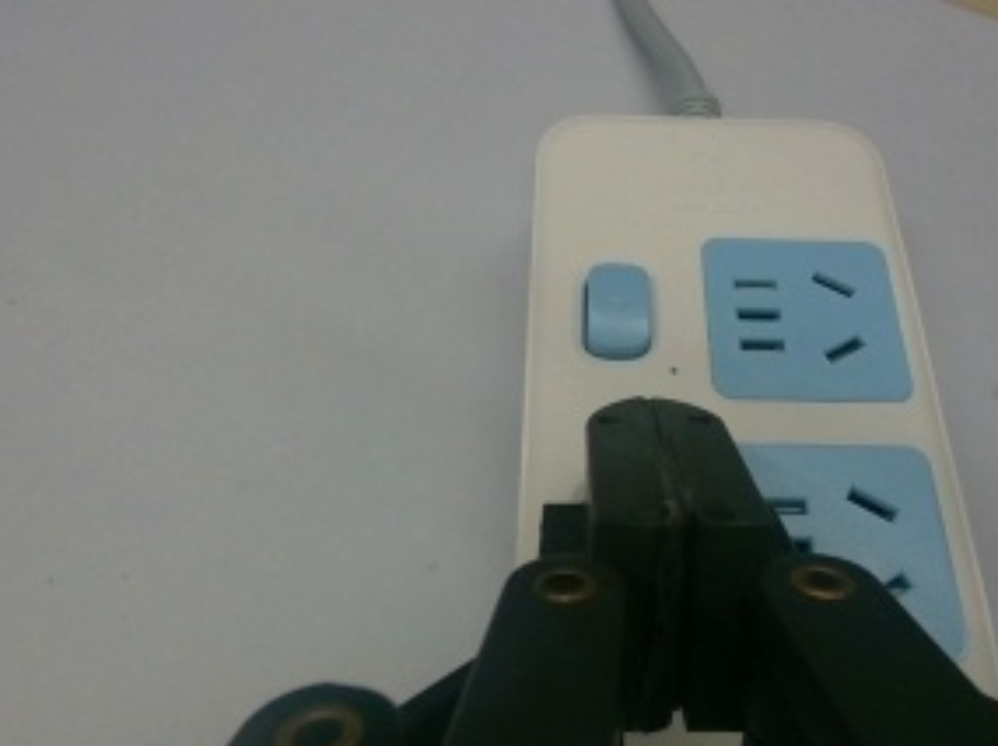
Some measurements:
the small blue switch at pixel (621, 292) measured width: 1.1 cm.
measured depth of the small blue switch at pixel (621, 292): 13.3 cm.
